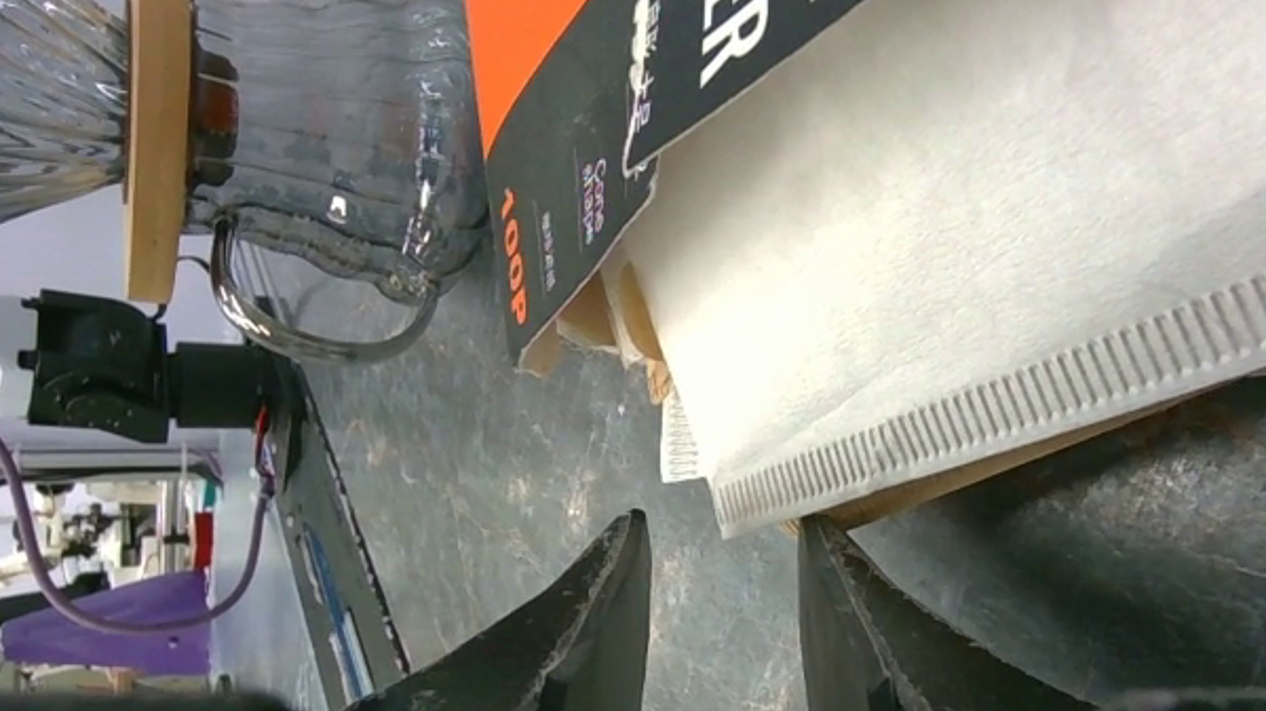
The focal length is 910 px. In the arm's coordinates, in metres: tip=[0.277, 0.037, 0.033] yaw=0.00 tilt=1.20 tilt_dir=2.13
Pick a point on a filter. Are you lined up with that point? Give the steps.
Filter: pixel (1108, 199)
Spot straight below the gripper: (722, 533)
Error right in the picture ≈ 0.074 m
Error up in the picture ≈ 0.038 m
Picture right, in the arm's axes = (cos(yaw), sin(yaw)) = (cos(0.00), sin(0.00)) = (1.000, 0.000)
Picture up, in the arm's axes = (-sin(yaw), cos(yaw)) = (0.000, 1.000)
Move = error right × picture right + error up × picture up = 0.074 × (1.000, 0.000) + 0.038 × (0.000, 1.000) = (0.074, 0.038) m
Goal = tip + move = (0.277, 0.037) + (0.074, 0.038) = (0.351, 0.075) m
Distance to move = √(0.074² + 0.038²) = 0.083 m
Lined up (within 0.02 m)? 0.083 ≥ 0.02, so no
